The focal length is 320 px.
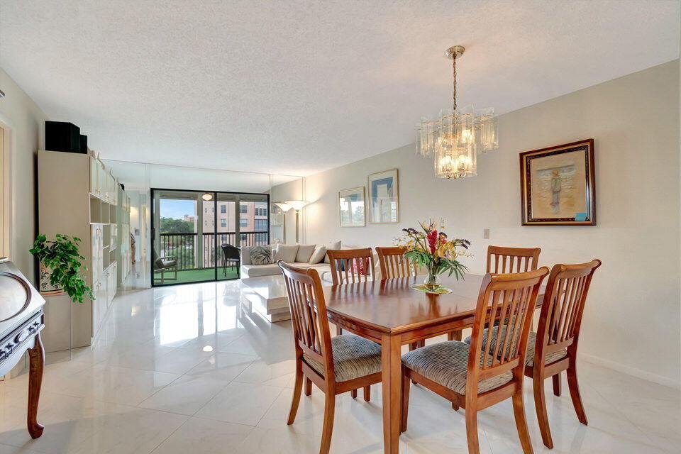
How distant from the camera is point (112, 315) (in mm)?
4113

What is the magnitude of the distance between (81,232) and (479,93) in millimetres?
3941

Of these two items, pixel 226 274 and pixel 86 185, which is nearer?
pixel 86 185

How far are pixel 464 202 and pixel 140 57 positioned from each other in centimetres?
337

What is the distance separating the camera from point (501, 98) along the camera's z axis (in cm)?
295

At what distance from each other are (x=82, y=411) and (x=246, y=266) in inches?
153

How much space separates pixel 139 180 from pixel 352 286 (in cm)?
540

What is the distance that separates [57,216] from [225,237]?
3.79 meters

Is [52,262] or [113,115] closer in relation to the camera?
[52,262]

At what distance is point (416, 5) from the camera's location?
1.69 meters

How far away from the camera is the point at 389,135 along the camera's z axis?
4137 mm

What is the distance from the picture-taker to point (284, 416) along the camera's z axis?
6.42 feet

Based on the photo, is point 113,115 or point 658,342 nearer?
point 658,342

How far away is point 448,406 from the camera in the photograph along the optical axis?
207 cm

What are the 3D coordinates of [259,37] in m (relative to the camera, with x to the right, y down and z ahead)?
(-0.50, -1.18, 1.98)

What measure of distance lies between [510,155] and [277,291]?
121 inches

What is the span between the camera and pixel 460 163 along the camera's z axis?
2277 mm

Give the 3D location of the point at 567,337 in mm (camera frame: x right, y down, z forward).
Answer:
(1302, 632, 1812)

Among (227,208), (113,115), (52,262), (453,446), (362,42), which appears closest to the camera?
(453,446)

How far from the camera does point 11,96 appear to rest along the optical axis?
2514 millimetres

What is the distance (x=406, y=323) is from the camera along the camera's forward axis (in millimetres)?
1451

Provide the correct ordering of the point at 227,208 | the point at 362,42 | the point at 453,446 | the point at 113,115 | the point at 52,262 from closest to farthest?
the point at 453,446 < the point at 362,42 < the point at 52,262 < the point at 113,115 < the point at 227,208

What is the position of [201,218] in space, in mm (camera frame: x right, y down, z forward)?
(-2834, -167, 6465)
